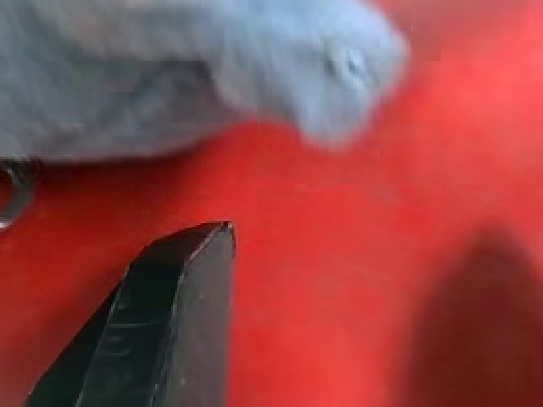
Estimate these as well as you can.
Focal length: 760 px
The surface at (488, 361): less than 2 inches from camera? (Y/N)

N

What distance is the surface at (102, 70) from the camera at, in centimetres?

9.1 centimetres

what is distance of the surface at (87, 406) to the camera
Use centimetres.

6.6 centimetres

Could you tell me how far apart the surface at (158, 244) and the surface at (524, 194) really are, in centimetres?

6.5 centimetres

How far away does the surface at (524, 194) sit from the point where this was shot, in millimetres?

123 millimetres

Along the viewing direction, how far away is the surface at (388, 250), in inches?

4.6 inches

